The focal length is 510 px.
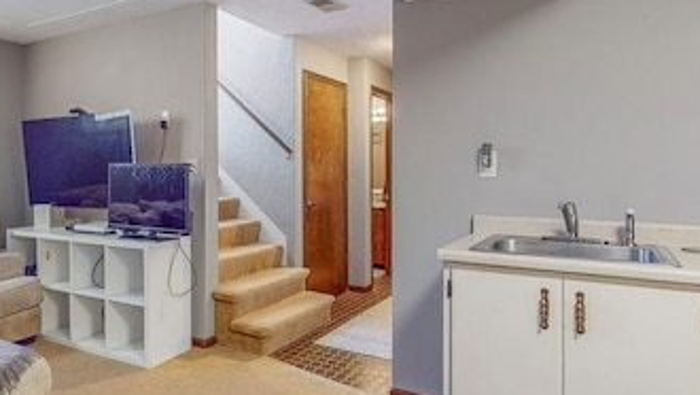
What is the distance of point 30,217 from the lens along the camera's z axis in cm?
414

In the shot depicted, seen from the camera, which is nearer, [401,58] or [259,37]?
[401,58]

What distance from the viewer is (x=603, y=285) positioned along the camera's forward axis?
179 cm

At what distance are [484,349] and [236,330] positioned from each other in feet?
6.37

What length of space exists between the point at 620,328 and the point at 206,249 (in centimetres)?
247

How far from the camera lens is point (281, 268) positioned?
4.32m

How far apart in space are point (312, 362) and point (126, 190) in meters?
1.67

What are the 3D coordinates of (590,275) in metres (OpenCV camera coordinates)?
(0.76, 0.24, 1.79)

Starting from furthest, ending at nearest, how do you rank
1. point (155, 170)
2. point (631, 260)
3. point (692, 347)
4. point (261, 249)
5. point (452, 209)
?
point (261, 249)
point (155, 170)
point (452, 209)
point (631, 260)
point (692, 347)

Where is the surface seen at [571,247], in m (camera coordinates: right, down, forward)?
(0.88, 0.20, 2.25)

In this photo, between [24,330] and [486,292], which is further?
[24,330]

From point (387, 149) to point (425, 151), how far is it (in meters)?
3.52

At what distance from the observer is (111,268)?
324 cm

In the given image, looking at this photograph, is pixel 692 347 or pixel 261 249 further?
pixel 261 249

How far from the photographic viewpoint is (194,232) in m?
3.40

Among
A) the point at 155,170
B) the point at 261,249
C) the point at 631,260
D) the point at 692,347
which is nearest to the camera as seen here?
the point at 692,347

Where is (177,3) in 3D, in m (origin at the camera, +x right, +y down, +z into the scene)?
(-1.20, -1.33, 3.27)

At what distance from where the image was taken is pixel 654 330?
174 centimetres

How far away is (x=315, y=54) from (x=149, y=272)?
256 centimetres

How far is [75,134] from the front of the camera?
3.51 meters

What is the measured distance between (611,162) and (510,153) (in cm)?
40

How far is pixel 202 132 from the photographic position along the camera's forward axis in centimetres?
332

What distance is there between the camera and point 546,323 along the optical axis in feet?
6.10
